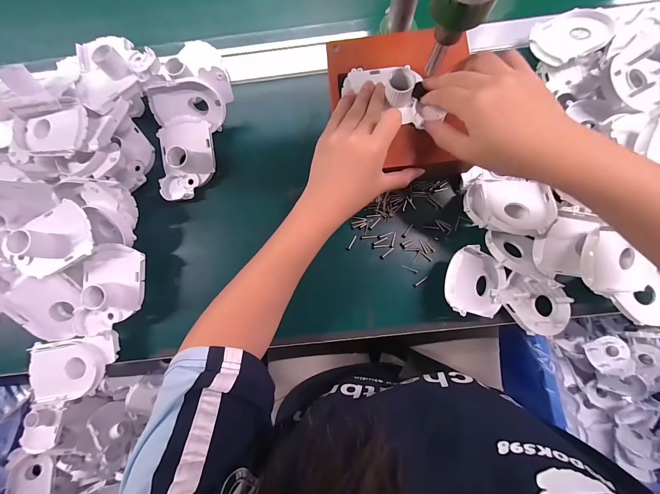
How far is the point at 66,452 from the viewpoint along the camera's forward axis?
21.26 inches

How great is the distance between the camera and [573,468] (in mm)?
178

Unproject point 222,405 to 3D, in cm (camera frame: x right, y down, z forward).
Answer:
(-9.4, 13.8, 24.8)

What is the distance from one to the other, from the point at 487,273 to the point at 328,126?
23.9 centimetres

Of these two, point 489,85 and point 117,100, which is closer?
point 489,85

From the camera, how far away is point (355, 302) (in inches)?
13.48

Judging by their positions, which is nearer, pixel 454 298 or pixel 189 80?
pixel 454 298

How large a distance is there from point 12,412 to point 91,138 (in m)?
0.515

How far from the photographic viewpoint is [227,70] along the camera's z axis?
387 millimetres

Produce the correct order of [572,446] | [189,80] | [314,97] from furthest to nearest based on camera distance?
[314,97] > [189,80] > [572,446]

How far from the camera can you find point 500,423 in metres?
0.213

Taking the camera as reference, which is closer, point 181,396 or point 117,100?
point 181,396

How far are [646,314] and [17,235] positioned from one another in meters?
0.649

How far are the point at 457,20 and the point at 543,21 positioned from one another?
10.58 inches

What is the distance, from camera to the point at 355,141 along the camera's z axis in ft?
0.835

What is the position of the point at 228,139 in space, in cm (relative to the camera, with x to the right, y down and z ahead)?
(-13.3, -14.1, 37.2)

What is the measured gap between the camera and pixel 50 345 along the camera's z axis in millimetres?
316

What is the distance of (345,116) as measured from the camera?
28.3 cm

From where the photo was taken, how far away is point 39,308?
1.046ft

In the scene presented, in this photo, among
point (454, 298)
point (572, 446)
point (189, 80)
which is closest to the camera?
point (572, 446)

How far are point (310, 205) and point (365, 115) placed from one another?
0.105 m

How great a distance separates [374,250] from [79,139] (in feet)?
1.168

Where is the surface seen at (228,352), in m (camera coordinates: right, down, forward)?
(-0.097, 0.101, 0.272)
